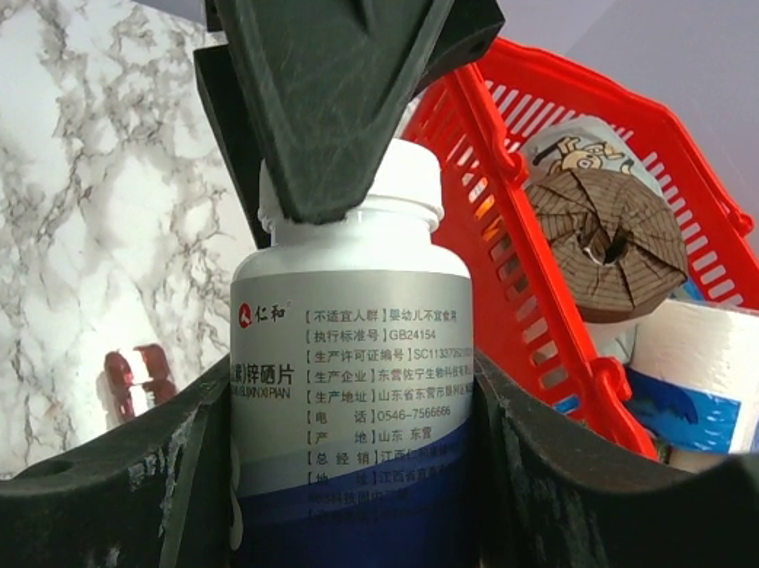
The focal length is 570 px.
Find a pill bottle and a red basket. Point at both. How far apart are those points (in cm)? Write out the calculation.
Pill bottle: pixel (356, 520), depth ≈ 9.0 cm
Red basket: pixel (488, 105), depth ≈ 38.5 cm
Difference across the image ≈ 17.7 cm
Depth difference = 38.5 − 9.0 = 29.5 cm
Total distance = √(difference across the image² + depth difference²) = √(17.7² + 29.5²) = 34.4 cm
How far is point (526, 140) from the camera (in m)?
0.56
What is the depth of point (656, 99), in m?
0.71
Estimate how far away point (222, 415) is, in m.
0.11
